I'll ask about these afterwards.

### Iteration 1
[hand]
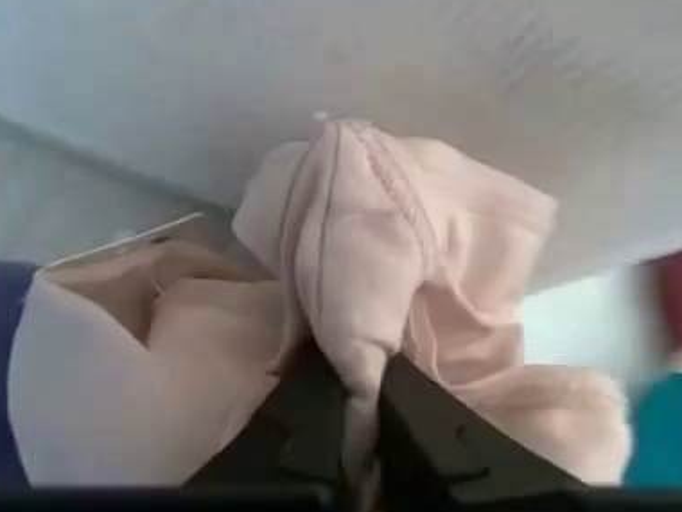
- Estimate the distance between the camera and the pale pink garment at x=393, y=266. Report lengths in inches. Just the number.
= 3.9
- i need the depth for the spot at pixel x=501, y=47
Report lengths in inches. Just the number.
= 4.4
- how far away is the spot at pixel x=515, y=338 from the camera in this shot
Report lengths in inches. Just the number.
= 4.8
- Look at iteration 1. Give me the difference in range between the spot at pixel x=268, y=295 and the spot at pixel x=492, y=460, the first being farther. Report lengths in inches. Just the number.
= 2.4
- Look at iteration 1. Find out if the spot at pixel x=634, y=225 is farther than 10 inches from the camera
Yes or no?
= no

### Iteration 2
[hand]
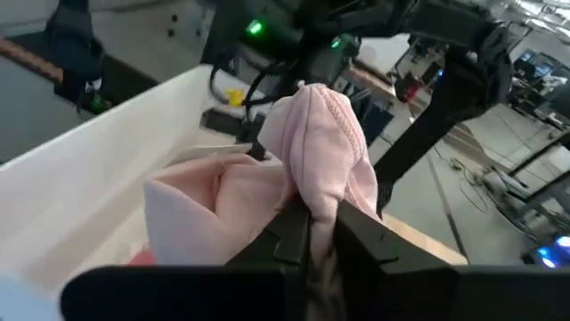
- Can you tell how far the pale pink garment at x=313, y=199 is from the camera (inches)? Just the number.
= 3.5
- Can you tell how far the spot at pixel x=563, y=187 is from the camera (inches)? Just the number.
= 112.3
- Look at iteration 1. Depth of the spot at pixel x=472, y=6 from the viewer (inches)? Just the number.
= 4.1
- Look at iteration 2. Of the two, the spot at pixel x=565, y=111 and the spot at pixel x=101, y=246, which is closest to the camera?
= spot at pixel x=101, y=246
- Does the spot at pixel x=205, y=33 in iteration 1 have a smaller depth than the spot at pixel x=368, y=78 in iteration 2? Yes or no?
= yes
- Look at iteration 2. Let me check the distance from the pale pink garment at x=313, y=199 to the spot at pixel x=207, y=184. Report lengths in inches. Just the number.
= 2.2
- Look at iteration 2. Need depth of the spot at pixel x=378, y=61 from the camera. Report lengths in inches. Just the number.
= 68.5
